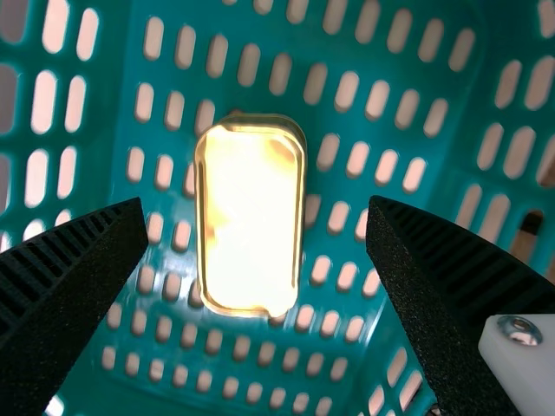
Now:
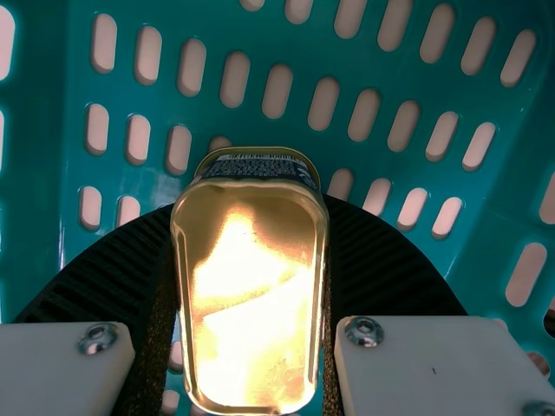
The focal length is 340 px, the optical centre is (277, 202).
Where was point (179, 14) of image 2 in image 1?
[209, 17]
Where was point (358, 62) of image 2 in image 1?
[340, 52]
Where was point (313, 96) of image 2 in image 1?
[307, 77]
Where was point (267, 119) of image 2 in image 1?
[273, 95]
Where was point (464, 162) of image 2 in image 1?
[425, 130]
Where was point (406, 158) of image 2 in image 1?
[380, 126]
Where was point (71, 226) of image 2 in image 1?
[120, 180]
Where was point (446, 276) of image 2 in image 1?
hidden
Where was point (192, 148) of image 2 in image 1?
[215, 118]
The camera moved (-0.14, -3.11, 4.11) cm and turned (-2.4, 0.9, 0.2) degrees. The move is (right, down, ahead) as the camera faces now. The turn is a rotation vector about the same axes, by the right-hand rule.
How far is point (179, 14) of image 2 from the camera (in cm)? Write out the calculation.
Match in image 1: (209, 17)
Lens distortion: small
With the camera's turn undone = (209, 17) rotated by (2.4, -0.9, -0.2) degrees = (201, -2)
Disparity in x = 201 − 179 = 22 px
Pixels from centre = 201 − 277 = -76 px
Depth = (focal length × move right − pixels from centre × move ahead) ÷ disparity = (340 × (-0.14) − (-76) × 4.11) ÷ 22 = (-47.6 − (-312.36)) ÷ 22 = 264.76 ÷ 22 = 12.0 cm
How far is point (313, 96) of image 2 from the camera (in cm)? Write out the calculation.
Match in image 1: (307, 77)
Lens distortion: small
With the camera's turn undone = (307, 77) rotated by (2.4, -0.9, -0.2) degrees = (302, 61)
Disparity in y = 61 − 96 = -35 px
Pixels from centre = 61 − 202 = -141 px
Depth = (focal length × move down − pixels from centre × move ahead) ÷ disparity = (340 × (-3.11) − (-141) × 4.11) ÷ (-35) = (-1057.4 − (-579.51)) ÷ (-35) = -477.89 ÷ (-35) = 13.7 cm
